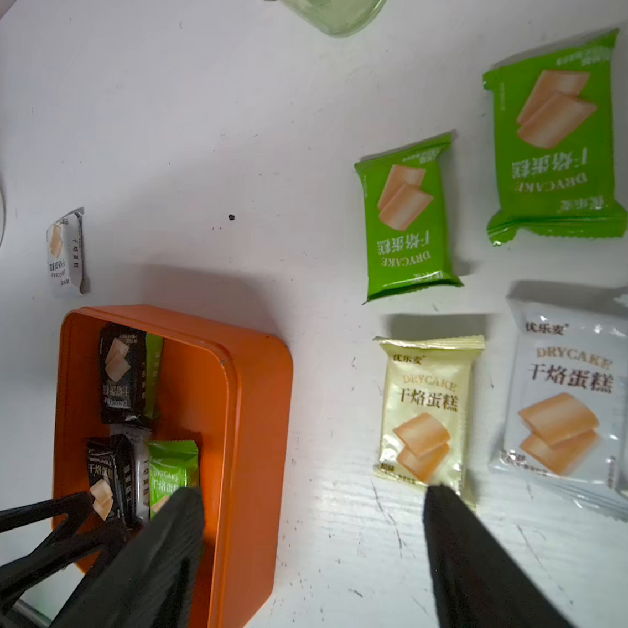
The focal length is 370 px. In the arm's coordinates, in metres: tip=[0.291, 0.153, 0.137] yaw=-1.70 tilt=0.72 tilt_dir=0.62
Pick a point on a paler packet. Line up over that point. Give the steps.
Paler packet: at (427, 368)
Going straight down, the gripper lands at: (424, 406)
Offset right in the picture ≈ 0.003 m
Offset up in the picture ≈ 0.018 m
Picture right, in the arm's axes = (cos(yaw), sin(yaw)) = (cos(-1.70), sin(-1.70)) = (-0.129, -0.992)
Picture up, in the arm's axes = (-sin(yaw), cos(yaw)) = (0.992, -0.129)
Move = offset right × picture right + offset up × picture up = 0.003 × (-0.129, -0.992) + 0.018 × (0.992, -0.129) = (0.017, -0.005) m
New position = tip + move = (0.291, 0.153) + (0.017, -0.005) = (0.308, 0.148) m
Length of the move = √(0.017² + (-0.005)²) = 0.018 m
Lined up to begin with (within 0.02 m)? 0.018 < 0.02, so yes
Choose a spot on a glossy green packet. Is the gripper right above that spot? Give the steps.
Glossy green packet: at (553, 126)
Going straight down, the gripper lands at: (424, 406)
Offset right in the picture ≈ 0.059 m
Offset up in the picture ≈ 0.123 m
Picture right, in the arm's axes = (cos(yaw), sin(yaw)) = (cos(-1.70), sin(-1.70)) = (-0.129, -0.992)
Picture up, in the arm's axes = (-sin(yaw), cos(yaw)) = (0.992, -0.129)
Move = offset right × picture right + offset up × picture up = 0.059 × (-0.129, -0.992) + 0.123 × (0.992, -0.129) = (0.114, -0.074) m
New position = tip + move = (0.291, 0.153) + (0.114, -0.074) = (0.405, 0.079) m
Length of the move = √(0.114² + (-0.074)²) = 0.136 m
Lined up (within 0.02 m)? 0.136 ≥ 0.02, so no
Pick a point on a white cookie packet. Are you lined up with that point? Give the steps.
White cookie packet: at (582, 327)
Going straight down, the gripper lands at: (424, 406)
Offset right in the picture ≈ 0.067 m
Offset up in the picture ≈ 0.040 m
Picture right, in the arm's axes = (cos(yaw), sin(yaw)) = (cos(-1.70), sin(-1.70)) = (-0.129, -0.992)
Picture up, in the arm's axes = (-sin(yaw), cos(yaw)) = (0.992, -0.129)
Move = offset right × picture right + offset up × picture up = 0.067 × (-0.129, -0.992) + 0.040 × (0.992, -0.129) = (0.031, -0.072) m
New position = tip + move = (0.291, 0.153) + (0.031, -0.072) = (0.322, 0.081) m
Length of the move = √(0.031² + (-0.072)²) = 0.078 m
Lined up (within 0.02 m)? 0.078 ≥ 0.02, so no
